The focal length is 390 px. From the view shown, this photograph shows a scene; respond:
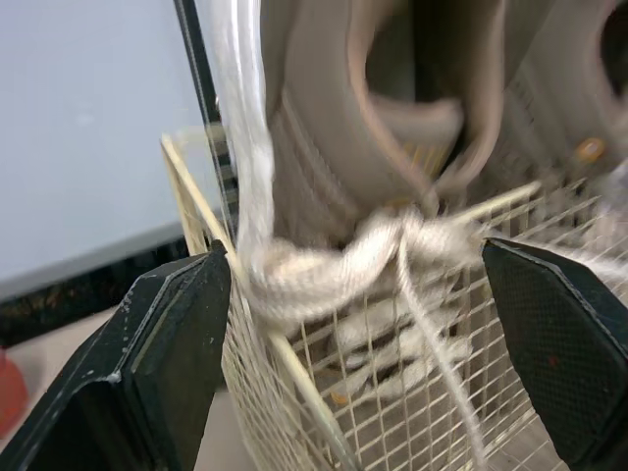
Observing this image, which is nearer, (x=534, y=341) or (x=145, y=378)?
(x=145, y=378)

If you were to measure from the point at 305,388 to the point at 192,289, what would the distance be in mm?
43

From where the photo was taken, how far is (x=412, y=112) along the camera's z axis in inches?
4.86

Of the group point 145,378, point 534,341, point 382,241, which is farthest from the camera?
point 382,241

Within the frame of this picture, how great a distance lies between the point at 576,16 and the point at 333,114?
11.1 centimetres

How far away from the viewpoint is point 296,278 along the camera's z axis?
97mm

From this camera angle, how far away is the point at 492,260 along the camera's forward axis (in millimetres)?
98

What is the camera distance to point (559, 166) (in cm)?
16.1

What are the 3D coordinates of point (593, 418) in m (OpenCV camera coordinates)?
(0.044, 0.031, 0.062)

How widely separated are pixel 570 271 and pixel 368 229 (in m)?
0.052

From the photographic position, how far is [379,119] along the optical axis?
0.335ft

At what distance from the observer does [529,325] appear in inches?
3.18

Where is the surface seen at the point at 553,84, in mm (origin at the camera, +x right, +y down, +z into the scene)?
(94, -58, 153)

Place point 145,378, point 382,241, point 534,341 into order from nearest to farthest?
point 145,378 → point 534,341 → point 382,241

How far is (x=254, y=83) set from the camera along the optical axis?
0.102 metres

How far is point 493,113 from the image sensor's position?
5.07 inches

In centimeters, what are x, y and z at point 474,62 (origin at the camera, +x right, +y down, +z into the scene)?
(5.2, -5.5, 12.8)

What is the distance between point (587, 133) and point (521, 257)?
10.4 centimetres

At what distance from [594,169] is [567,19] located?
0.194 feet

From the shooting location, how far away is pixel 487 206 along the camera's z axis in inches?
5.43

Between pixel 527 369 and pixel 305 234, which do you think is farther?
pixel 305 234

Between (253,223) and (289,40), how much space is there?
0.050m

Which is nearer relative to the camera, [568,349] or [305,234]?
[568,349]
